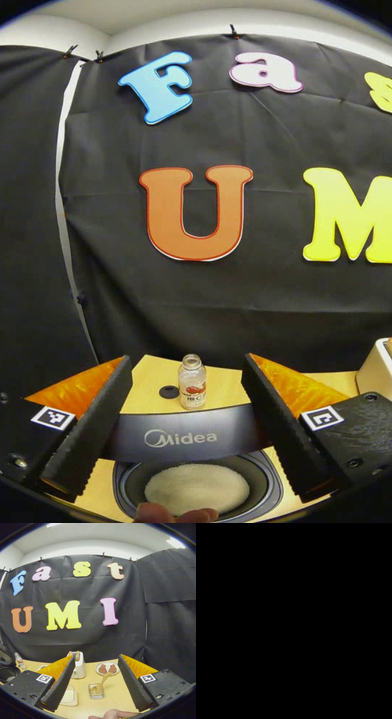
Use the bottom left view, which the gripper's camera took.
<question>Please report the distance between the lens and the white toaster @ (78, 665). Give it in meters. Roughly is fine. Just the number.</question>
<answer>0.49</answer>
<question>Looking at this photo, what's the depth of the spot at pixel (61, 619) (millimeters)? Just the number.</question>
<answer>824</answer>
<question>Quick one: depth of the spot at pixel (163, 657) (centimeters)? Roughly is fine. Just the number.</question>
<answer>70</answer>
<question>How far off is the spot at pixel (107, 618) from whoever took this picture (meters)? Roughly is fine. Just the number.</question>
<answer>0.90</answer>
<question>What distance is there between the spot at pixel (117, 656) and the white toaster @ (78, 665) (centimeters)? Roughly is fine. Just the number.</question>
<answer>57</answer>
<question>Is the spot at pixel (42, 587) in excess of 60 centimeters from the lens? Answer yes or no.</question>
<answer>Yes.</answer>
